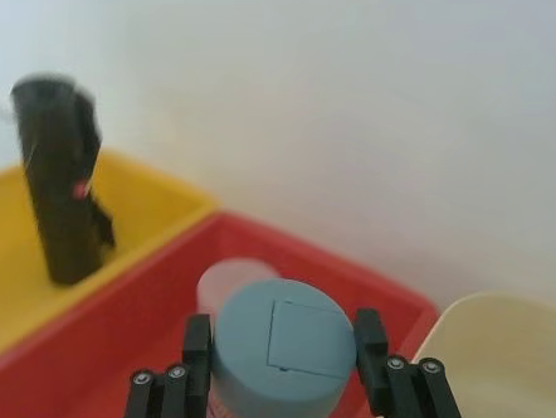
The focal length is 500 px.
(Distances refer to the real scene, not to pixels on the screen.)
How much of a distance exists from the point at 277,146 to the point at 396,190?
0.110 meters

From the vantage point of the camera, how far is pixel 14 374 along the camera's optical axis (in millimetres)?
253

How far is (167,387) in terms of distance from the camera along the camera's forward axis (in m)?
0.142

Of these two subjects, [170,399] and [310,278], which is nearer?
[170,399]

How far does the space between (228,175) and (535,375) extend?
299mm

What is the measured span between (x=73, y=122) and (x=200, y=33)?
0.493 ft

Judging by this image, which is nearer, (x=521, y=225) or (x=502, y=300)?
(x=502, y=300)

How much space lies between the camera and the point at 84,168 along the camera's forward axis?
13.57 inches

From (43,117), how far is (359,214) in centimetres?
24.6

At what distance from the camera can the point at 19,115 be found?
317mm

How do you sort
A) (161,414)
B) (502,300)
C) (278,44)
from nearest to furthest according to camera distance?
(161,414) → (502,300) → (278,44)

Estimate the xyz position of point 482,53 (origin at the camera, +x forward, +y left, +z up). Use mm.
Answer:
(308, -125, 95)

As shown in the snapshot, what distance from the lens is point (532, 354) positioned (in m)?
0.314

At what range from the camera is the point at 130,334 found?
1.061ft

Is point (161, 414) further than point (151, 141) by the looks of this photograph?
No

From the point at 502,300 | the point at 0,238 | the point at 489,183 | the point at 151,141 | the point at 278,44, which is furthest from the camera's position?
the point at 151,141

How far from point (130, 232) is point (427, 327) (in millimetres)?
276

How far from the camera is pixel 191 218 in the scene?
36.9 cm

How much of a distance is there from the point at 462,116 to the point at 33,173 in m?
0.293

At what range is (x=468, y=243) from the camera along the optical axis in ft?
1.205

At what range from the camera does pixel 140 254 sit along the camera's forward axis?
1.075 ft

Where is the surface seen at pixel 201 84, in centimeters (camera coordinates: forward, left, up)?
(44.6, 6.9, 11.1)

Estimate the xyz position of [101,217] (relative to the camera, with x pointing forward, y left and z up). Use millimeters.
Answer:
(387, 140, -7)
